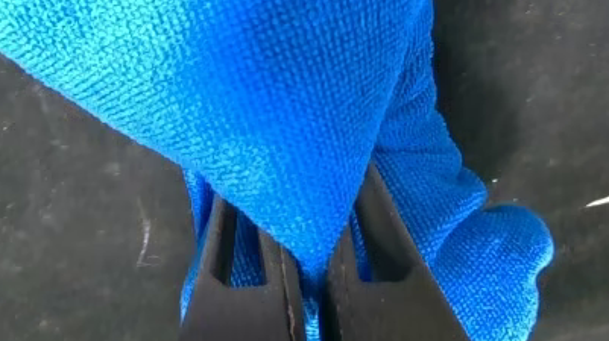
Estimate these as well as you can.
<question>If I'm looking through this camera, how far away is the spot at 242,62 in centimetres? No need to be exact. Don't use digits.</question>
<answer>eight centimetres</answer>
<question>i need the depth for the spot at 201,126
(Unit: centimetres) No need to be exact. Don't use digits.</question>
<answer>eight centimetres</answer>
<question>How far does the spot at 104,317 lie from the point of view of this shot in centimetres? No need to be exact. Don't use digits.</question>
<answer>sixteen centimetres</answer>
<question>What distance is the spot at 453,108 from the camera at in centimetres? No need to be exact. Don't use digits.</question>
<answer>sixteen centimetres</answer>
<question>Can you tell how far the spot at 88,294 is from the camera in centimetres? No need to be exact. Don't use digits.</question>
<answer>fifteen centimetres</answer>
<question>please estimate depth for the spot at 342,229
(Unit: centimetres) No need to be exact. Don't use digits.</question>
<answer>nine centimetres</answer>
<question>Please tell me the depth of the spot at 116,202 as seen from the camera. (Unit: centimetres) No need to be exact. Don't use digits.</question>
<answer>fourteen centimetres</answer>
